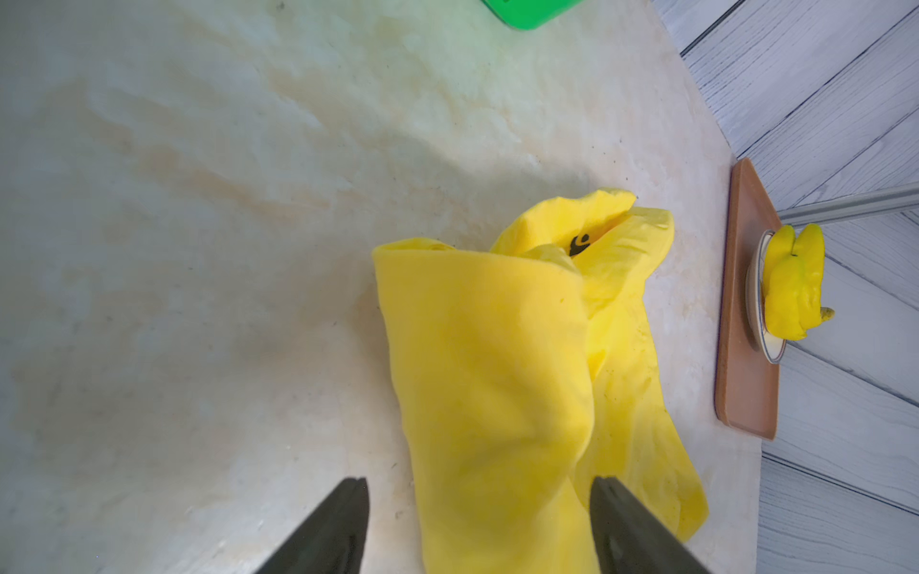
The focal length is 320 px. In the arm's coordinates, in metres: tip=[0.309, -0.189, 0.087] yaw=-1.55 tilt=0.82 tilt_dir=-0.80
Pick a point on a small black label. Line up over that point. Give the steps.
Small black label: at (578, 243)
Going straight down, the gripper lands at: (368, 413)
Gap right in the picture: about 0.140 m
Gap up in the picture: about 0.090 m
Picture right, in the arm's axes = (cos(yaw), sin(yaw)) = (cos(-1.55), sin(-1.55)) = (0.021, -1.000)
Picture up, in the arm's axes = (-sin(yaw), cos(yaw)) = (1.000, 0.021)
Move = gap right * picture right + gap up * picture up = 0.140 * (0.021, -1.000) + 0.090 * (1.000, 0.021) = (0.093, -0.138) m
Goal = tip + move = (0.309, -0.189) + (0.093, -0.138) = (0.402, -0.327) m
Distance to move = sqrt(0.093^2 + (-0.138)^2) = 0.166 m
Already lined up (within 0.02 m)? 0.166 >= 0.02, so no
